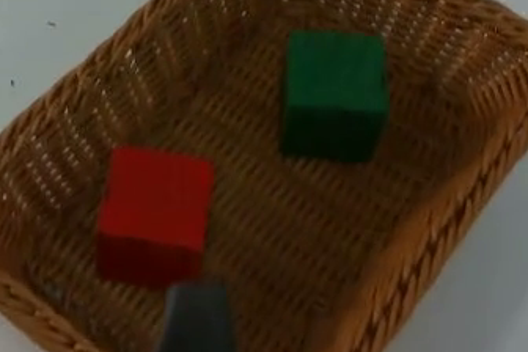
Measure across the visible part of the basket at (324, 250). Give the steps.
Actual size: about 19.6 cm
Opposite edges: (92, 54), (424, 290)
Size in the image = sqrt((424 - 92)^2 + (290 - 54)^2) = 407 px
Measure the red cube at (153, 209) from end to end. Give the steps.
Actual size: about 6.6 cm
Opposite edges: (143, 285), (162, 151)
Size in the image = sqrt((162 - 143)^2 + (285 - 151)^2) = 135 px
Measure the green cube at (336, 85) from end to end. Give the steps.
Actual size: about 6.7 cm
Opposite edges: (331, 159), (340, 34)
Size in the image = sqrt((340 - 331)^2 + (159 - 34)^2) = 125 px
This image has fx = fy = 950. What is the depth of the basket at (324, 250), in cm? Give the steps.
Distance = focal length * actual size / size in the image = 950 * 19.6 / 407 = 45.7 cm
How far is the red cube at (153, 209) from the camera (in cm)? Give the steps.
Distance = focal length * actual size / size in the image = 950 * 6.6 / 135 = 46.4 cm
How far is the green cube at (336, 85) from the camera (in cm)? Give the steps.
Distance = focal length * actual size / size in the image = 950 * 6.7 / 125 = 50.9 cm
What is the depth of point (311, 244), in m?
0.488
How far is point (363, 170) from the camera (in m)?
0.514
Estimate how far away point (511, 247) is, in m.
0.500
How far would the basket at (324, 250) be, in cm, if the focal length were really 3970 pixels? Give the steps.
Distance = focal length * actual size / size in the image = 3970 * 19.6 / 407 = 191.2 cm
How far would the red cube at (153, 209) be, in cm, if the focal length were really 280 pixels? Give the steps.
Distance = focal length * actual size / size in the image = 280 * 6.6 / 135 = 13.7 cm
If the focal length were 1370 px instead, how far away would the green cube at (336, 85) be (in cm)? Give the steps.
Distance = focal length * actual size / size in the image = 1370 * 6.7 / 125 = 73.4 cm
